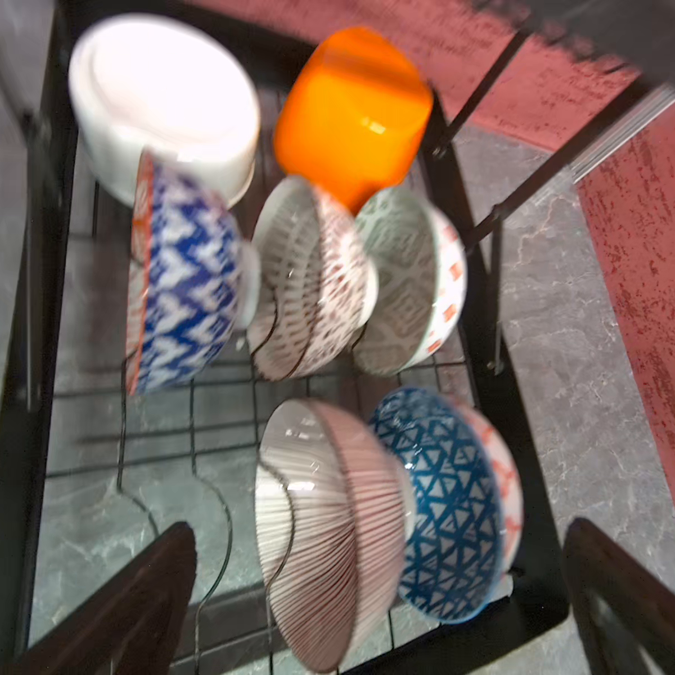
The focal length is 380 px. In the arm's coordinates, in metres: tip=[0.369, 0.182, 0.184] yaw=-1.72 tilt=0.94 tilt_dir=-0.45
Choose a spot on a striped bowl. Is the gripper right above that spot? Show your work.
Striped bowl: at (327, 526)
Going straight down, the gripper lands at: (275, 522)
Offset right in the image ≈ 0.030 m
Offset up in the image ≈ -0.003 m
Image right, in the arm's axes = (cos(yaw), sin(yaw)) = (cos(-1.72), sin(-1.72)) = (-0.149, -0.989)
Image up, in the arm's axes = (-sin(yaw), cos(yaw)) = (0.989, -0.149)
Move = offset right * image right + offset up * image up = 0.030 * (-0.149, -0.989) + (-0.003) * (0.989, -0.149) = (-0.007, -0.029) m
Target = tip + move = (0.369, 0.182) + (-0.007, -0.029) = (0.362, 0.153) m
Length of the move = sqrt((-0.007)^2 + (-0.029)^2) = 0.030 m
Lined up (within 0.02 m)? 0.030 >= 0.02, so no
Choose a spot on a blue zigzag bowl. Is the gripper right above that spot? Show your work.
Blue zigzag bowl: at (187, 286)
Going straight down, the gripper lands at: (275, 522)
Offset right in the image ≈ -0.059 m
Offset up in the image ≈ 0.087 m
Image right, in the arm's axes = (cos(yaw), sin(yaw)) = (cos(-1.72), sin(-1.72)) = (-0.149, -0.989)
Image up, in the arm's axes = (-sin(yaw), cos(yaw)) = (0.989, -0.149)
Move = offset right * image right + offset up * image up = -0.059 * (-0.149, -0.989) + 0.087 * (0.989, -0.149) = (0.095, 0.045) m
Target = tip + move = (0.369, 0.182) + (0.095, 0.045) = (0.464, 0.227) m
Length of the move = sqrt(0.095^2 + 0.045^2) = 0.105 m
Lined up (within 0.02 m)? 0.105 >= 0.02, so no
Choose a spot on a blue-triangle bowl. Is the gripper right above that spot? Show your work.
Blue-triangle bowl: at (450, 508)
Going straight down, the gripper lands at: (275, 522)
Offset right in the image ≈ 0.085 m
Offset up in the image ≈ 0.006 m
Image right, in the arm's axes = (cos(yaw), sin(yaw)) = (cos(-1.72), sin(-1.72)) = (-0.149, -0.989)
Image up, in the arm's axes = (-sin(yaw), cos(yaw)) = (0.989, -0.149)
Move = offset right * image right + offset up * image up = 0.085 * (-0.149, -0.989) + 0.006 * (0.989, -0.149) = (-0.007, -0.085) m
Target = tip + move = (0.369, 0.182) + (-0.007, -0.085) = (0.362, 0.097) m
Length of the move = sqrt((-0.007)^2 + (-0.085)^2) = 0.085 m
Lined up (within 0.02 m)? 0.085 >= 0.02, so no
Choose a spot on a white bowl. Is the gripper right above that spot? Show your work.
White bowl: at (163, 99)
Going straight down, the gripper lands at: (275, 522)
Offset right in the image ≈ -0.093 m
Offset up in the image ≈ 0.209 m
Image right, in the arm's axes = (cos(yaw), sin(yaw)) = (cos(-1.72), sin(-1.72)) = (-0.149, -0.989)
Image up, in the arm's axes = (-sin(yaw), cos(yaw)) = (0.989, -0.149)
Move = offset right * image right + offset up * image up = -0.093 * (-0.149, -0.989) + 0.209 * (0.989, -0.149) = (0.221, 0.061) m
Target = tip + move = (0.369, 0.182) + (0.221, 0.061) = (0.590, 0.243) m
Length of the move = sqrt(0.221^2 + 0.061^2) = 0.229 m
Lined up (within 0.02 m)? 0.229 >= 0.02, so no
